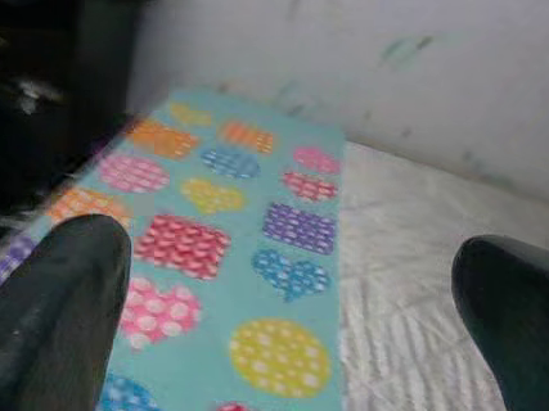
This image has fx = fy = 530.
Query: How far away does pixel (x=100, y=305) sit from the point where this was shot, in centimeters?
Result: 8.2 cm
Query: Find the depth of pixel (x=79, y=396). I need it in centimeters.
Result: 7.5 cm
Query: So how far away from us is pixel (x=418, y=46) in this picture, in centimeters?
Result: 133.7 cm
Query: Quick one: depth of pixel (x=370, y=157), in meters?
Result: 1.346 m
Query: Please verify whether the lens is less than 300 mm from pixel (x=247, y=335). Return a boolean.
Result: false
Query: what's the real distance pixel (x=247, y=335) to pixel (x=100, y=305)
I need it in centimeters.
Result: 58.9 cm
